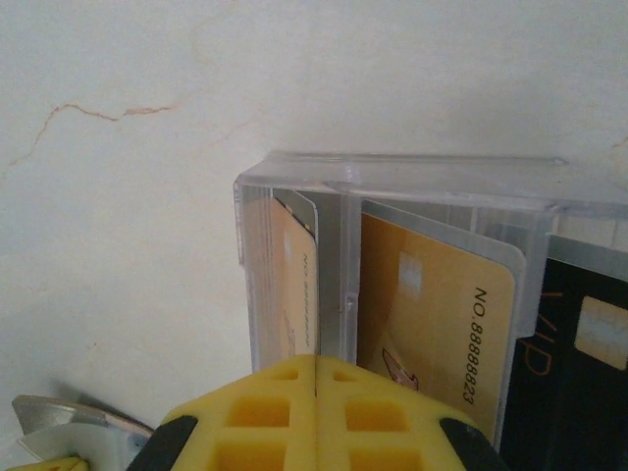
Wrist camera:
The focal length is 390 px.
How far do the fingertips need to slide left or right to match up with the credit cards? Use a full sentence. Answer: Laterally, the credit cards lie away from the gripper tips by 28 mm right.
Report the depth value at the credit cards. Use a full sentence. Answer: The credit cards lie at roughly 89 mm from the camera.
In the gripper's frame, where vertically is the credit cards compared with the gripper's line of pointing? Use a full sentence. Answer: To bring the jaws onto the credit cards vertically in the wrist view, the gripper should travel 16 mm up.
